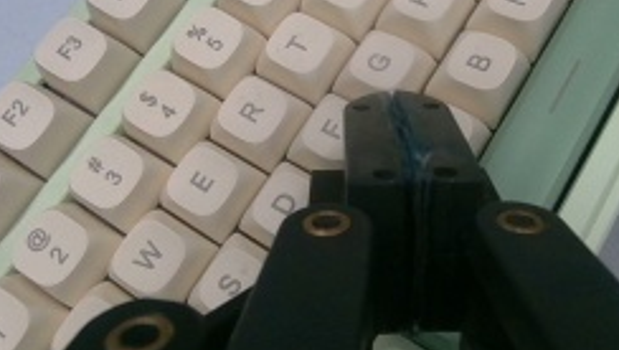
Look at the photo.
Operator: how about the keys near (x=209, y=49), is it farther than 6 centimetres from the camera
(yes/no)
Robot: Yes
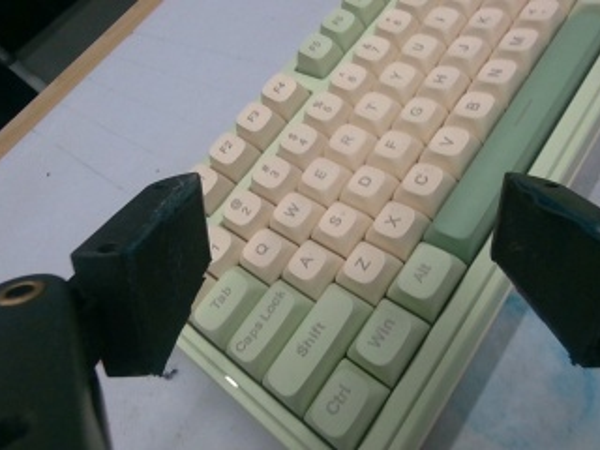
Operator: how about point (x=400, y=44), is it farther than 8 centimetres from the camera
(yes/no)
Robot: Yes
